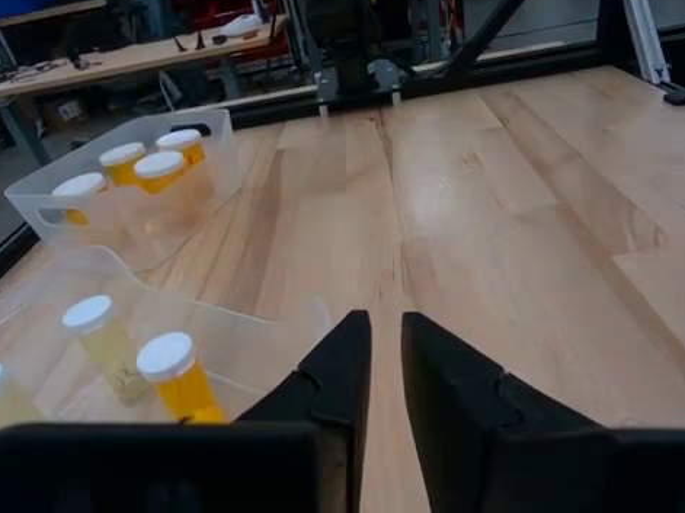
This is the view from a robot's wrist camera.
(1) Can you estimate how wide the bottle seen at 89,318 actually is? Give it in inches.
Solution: 1 in.
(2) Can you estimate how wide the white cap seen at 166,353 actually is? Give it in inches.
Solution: 1 in.
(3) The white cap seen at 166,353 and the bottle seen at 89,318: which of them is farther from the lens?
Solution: The bottle.
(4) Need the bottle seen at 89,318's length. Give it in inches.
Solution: 3 in.
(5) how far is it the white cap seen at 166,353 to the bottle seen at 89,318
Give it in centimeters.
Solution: 7 cm.
